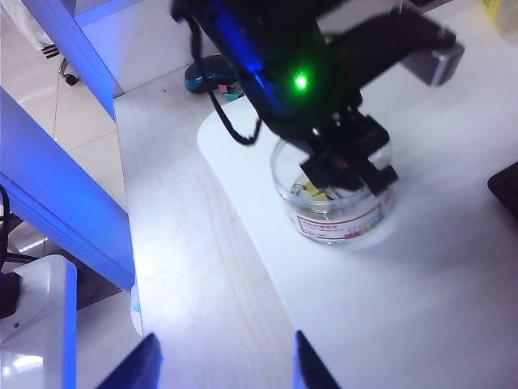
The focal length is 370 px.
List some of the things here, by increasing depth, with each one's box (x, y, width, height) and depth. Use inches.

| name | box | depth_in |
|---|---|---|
| clear plastic jar | [270, 140, 123, 104] | 11.9 |
| black caster wheel | [65, 74, 14, 12] | 89.0 |

